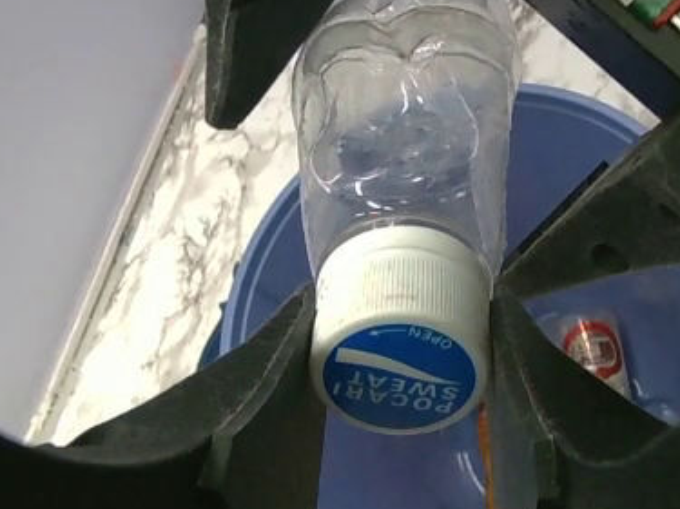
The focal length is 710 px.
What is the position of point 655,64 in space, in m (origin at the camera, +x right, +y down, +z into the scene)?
(0.047, -0.028, 0.099)

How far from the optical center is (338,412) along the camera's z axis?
0.405 ft

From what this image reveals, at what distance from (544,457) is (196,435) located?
36 millimetres

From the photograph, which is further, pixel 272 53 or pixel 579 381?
pixel 272 53

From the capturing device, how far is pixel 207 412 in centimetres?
8.7

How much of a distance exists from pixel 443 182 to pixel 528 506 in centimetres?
7.4

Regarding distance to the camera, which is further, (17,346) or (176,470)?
(17,346)

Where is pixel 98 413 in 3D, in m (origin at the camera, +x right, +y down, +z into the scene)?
(-0.235, 0.157, 0.752)

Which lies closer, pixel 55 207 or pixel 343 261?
pixel 343 261

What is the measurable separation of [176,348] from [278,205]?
390mm

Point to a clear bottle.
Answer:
(398, 140)

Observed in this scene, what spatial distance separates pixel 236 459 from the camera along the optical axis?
8.0cm

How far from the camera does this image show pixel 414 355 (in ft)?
0.38

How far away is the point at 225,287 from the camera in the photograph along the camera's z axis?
755 millimetres

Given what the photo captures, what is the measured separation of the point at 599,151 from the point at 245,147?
539mm

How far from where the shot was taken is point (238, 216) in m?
0.79

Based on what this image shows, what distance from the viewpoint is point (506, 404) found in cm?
9.5

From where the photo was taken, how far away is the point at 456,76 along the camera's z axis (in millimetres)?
140
